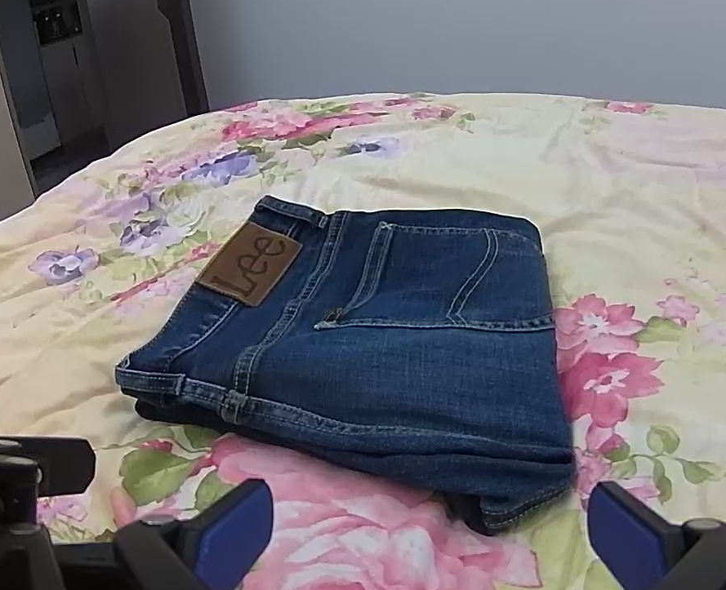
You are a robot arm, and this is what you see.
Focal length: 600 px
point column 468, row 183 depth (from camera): 24.5 inches
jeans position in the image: column 376, row 351
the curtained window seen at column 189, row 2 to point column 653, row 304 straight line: Not in view
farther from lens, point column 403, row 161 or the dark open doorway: The dark open doorway
